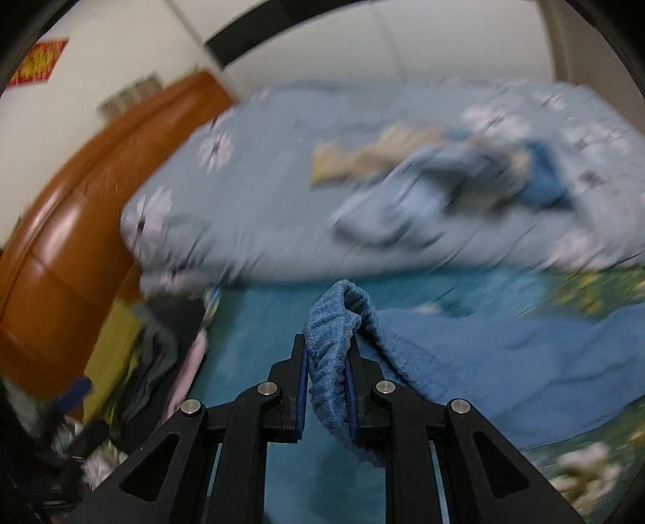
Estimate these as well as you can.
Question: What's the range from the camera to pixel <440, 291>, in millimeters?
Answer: 348

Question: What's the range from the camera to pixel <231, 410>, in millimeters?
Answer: 69

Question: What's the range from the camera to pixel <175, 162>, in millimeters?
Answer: 674

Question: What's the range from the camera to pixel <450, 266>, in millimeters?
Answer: 340

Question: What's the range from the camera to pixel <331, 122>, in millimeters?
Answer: 845

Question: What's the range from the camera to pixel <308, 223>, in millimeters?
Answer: 500

